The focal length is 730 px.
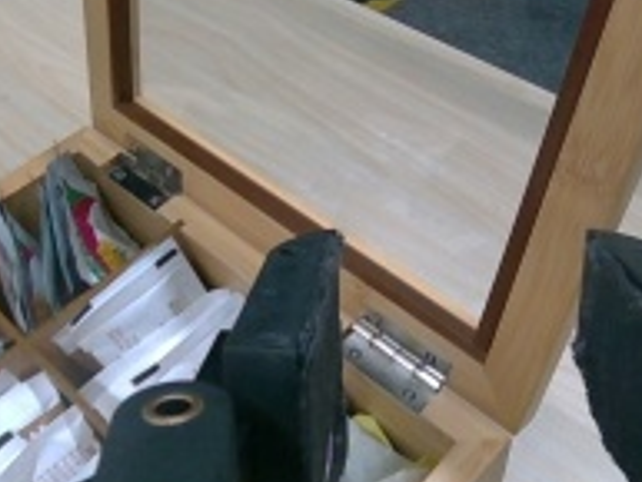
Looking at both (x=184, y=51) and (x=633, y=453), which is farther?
(x=184, y=51)

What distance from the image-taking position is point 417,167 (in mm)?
219

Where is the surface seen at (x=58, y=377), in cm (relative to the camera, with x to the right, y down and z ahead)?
(-8.6, 4.5, 24.9)

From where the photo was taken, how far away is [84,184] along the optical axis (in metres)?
0.321

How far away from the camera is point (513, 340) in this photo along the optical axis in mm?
205

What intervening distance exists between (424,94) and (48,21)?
404 millimetres

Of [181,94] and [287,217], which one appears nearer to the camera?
[287,217]

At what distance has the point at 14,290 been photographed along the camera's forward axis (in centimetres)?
27.8

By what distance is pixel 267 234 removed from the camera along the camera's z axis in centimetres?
27.0

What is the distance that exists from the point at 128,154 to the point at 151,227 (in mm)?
36

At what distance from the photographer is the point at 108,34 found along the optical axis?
297 millimetres

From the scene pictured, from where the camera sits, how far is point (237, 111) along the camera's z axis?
10.61 inches

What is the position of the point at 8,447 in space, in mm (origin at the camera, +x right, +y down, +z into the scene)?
(-102, 68, 250)

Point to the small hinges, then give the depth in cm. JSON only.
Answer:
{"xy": [404, 360], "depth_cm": 23.8}

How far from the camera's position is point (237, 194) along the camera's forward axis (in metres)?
0.277

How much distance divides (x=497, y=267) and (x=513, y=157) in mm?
34

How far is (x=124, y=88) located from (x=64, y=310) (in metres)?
0.099

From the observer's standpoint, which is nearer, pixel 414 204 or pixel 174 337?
pixel 414 204
